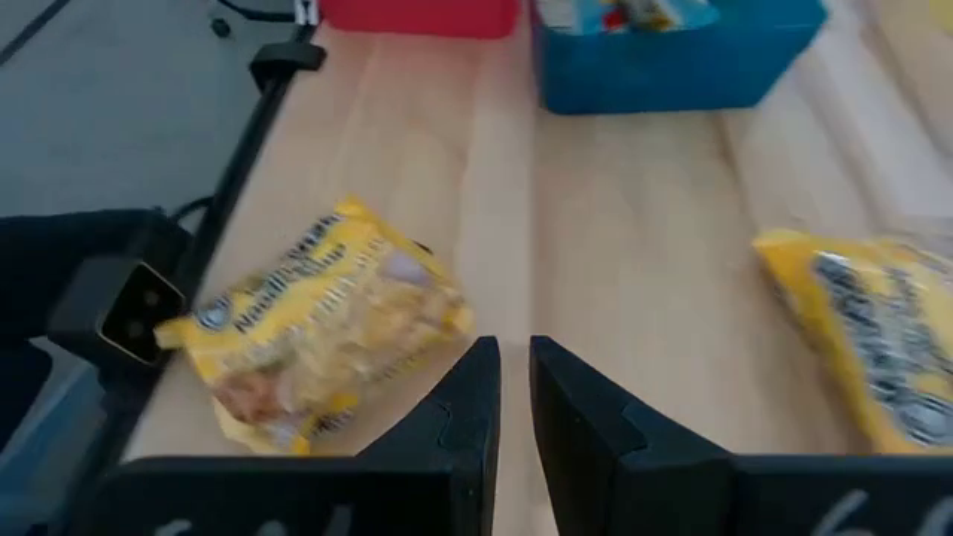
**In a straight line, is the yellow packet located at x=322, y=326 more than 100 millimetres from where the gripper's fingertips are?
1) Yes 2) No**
1)

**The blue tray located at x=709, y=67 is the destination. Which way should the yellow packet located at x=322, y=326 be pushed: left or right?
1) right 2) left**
1)

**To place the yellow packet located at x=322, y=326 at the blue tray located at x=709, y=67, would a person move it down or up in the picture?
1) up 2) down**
1)

